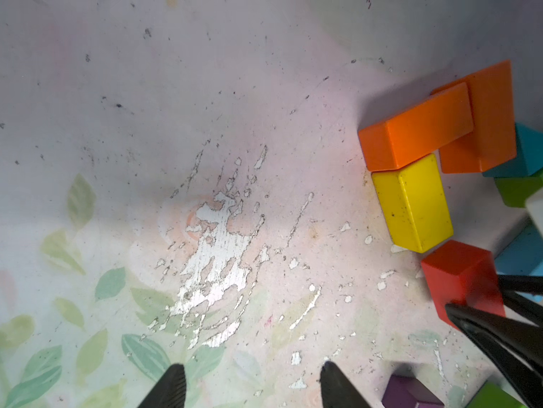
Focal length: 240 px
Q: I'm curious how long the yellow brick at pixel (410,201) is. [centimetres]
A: about 5.8 cm
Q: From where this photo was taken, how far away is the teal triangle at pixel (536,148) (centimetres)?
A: about 16.7 cm
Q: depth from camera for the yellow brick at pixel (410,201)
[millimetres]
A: about 160 mm
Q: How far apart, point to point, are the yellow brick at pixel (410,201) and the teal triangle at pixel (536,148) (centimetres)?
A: about 9.9 cm
